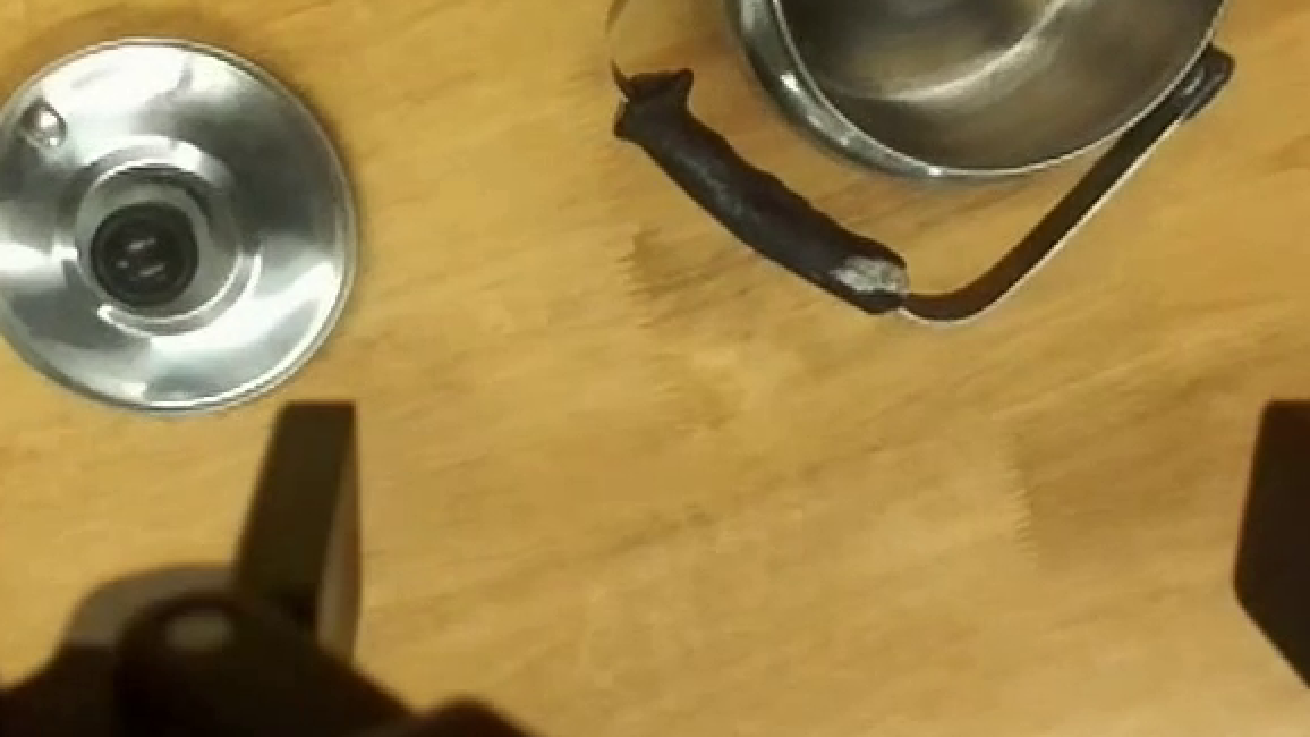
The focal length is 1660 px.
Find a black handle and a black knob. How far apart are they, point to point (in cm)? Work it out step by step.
Black handle: at (749, 200), depth ≈ 35.5 cm
Black knob: at (143, 246), depth ≈ 38.7 cm
Difference in the image plane ≈ 13.7 cm
Depth difference = 38.7 − 35.5 = 3.2 cm
Total distance = √(difference in the image plane² + depth difference²) = √(13.7² + 3.2²) = 14.1 cm
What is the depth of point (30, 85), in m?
0.39
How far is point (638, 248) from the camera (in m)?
0.42
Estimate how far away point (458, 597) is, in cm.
45.1
